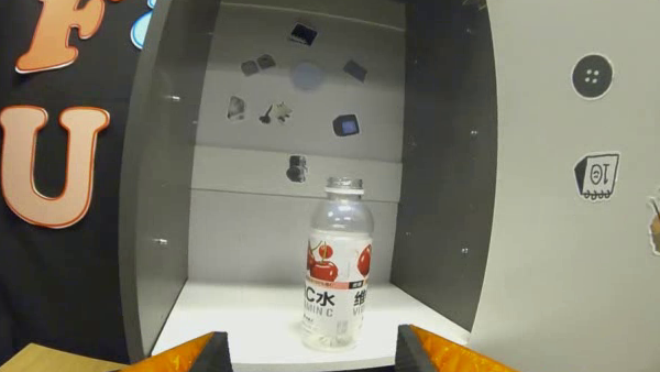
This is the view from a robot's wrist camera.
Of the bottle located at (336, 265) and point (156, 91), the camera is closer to point (156, 91).
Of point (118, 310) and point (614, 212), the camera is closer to point (614, 212).
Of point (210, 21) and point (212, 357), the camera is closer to point (212, 357).
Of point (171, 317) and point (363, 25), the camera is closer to point (171, 317).
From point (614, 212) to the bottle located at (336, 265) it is 25.5 centimeters.
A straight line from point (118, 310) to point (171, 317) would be 42.9 centimeters long.
